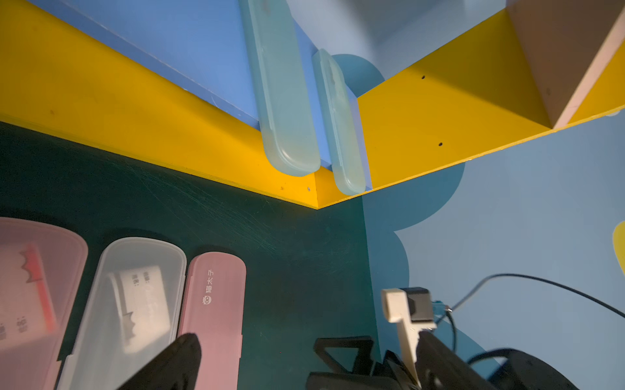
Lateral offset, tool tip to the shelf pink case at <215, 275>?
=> I need to move sideways to line up with the shelf pink case at <215, 275>, and the move is 11.8 centimetres left.
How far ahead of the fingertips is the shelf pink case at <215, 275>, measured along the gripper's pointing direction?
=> Measured along the approach axis, the fingertips are short of the shelf pink case at <215, 275> by 15.3 centimetres.
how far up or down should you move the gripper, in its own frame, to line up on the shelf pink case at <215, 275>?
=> The TCP, moving up or down in the gripper's own frame to center on the shelf pink case at <215, 275>, needs to go 10.5 centimetres down.
